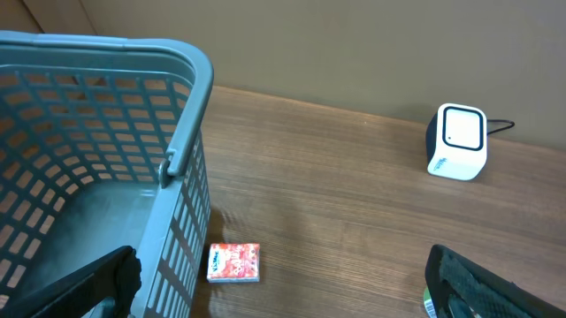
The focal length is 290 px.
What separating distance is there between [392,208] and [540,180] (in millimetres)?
317

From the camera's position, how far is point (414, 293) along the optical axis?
0.421 metres

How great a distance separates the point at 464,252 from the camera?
18.16 inches

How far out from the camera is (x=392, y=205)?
51.1 centimetres

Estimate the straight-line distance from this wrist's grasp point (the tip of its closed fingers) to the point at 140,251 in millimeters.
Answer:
123

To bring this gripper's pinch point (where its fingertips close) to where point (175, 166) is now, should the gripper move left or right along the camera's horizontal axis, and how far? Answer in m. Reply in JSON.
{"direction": "left", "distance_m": 0.076}

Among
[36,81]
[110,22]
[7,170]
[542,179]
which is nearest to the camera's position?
[36,81]

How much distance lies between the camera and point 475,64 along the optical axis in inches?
20.98

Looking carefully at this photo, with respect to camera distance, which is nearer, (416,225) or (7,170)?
(7,170)

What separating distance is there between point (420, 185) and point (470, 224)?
0.341ft

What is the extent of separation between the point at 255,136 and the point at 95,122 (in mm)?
292

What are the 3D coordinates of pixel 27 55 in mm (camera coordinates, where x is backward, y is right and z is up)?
(-312, -281, 115)

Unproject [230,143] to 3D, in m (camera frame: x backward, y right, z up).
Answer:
(-0.589, -0.109, 0.033)

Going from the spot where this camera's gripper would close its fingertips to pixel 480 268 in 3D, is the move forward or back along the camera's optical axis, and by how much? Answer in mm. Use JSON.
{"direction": "back", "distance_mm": 21}

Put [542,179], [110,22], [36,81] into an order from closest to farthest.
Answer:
[36,81] → [542,179] → [110,22]

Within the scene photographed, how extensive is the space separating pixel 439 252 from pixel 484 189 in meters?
0.558

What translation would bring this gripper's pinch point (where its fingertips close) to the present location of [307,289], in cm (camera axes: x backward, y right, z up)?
(-32.6, 3.6, -15.7)

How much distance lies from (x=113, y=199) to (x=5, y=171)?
137mm

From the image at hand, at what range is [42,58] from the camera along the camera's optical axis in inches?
12.34

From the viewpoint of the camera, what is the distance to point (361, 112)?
66.9 cm

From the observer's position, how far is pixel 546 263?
0.454 metres

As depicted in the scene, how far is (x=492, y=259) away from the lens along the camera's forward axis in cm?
45.6

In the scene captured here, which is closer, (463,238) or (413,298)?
(413,298)

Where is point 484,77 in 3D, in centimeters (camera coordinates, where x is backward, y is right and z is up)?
(-54.6, 38.6, 15.9)

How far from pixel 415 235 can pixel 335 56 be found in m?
0.373

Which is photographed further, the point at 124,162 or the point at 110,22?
the point at 110,22

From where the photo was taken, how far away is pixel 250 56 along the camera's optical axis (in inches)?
24.83
